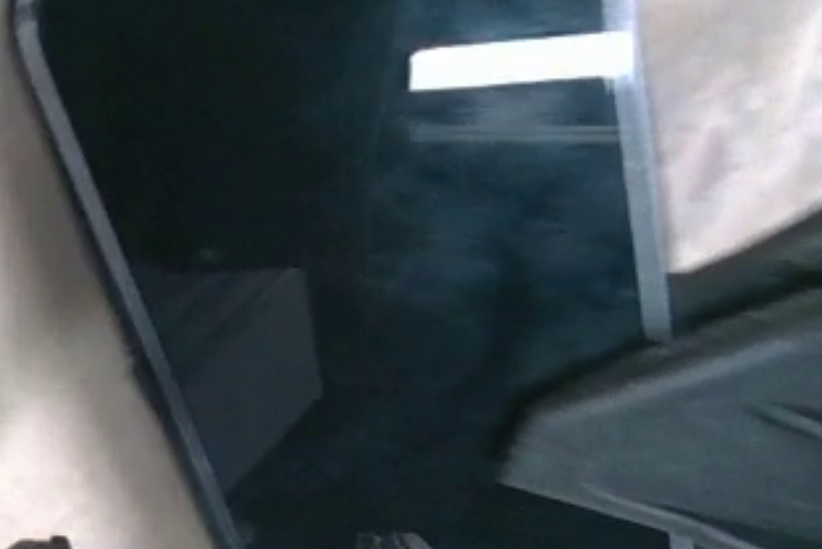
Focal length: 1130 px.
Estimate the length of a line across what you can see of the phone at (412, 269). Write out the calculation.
Actual size ≈ 7.7 cm
Opposite edges: (138, 364), (654, 186)
Size in the image = √((654 - 138)² + (364 - 186)²) = 546 px
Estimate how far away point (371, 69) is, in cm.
14.4
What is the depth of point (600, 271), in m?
0.158
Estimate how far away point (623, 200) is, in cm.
15.3
